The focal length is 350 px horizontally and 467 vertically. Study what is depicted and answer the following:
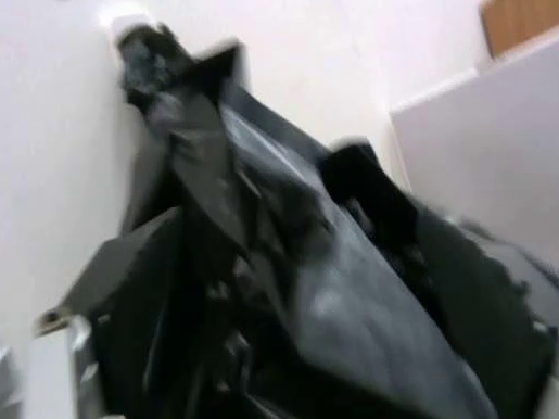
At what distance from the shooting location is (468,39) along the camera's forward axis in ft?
4.301

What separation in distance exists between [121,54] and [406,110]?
56.3 centimetres

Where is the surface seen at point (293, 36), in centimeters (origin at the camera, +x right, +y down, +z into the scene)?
(2.2, -20.0, 55.3)

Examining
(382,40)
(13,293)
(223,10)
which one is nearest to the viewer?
(13,293)

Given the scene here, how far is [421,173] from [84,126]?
642 millimetres

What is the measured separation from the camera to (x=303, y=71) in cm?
55.8

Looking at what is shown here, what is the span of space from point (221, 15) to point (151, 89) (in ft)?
0.549

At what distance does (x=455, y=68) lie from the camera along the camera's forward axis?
3.752ft

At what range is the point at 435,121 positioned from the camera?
69.3 centimetres

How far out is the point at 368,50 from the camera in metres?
0.727

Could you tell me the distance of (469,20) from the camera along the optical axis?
4.488 feet

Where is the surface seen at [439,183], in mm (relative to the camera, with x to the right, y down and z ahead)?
(325, -38, 730)

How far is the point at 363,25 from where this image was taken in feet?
2.387

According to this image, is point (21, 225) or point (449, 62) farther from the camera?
point (449, 62)

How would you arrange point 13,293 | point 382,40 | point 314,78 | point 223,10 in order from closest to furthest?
point 13,293 < point 223,10 < point 314,78 < point 382,40

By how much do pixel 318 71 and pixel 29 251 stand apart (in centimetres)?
45.7

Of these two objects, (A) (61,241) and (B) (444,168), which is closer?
(A) (61,241)

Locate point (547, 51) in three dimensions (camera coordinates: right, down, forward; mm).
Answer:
(411, -181, 558)

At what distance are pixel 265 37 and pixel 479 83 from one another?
387 mm

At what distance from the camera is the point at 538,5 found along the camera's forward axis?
4.428 ft

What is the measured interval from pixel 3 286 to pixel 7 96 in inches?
4.34

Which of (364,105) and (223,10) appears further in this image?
(364,105)

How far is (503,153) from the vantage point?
25.18 inches
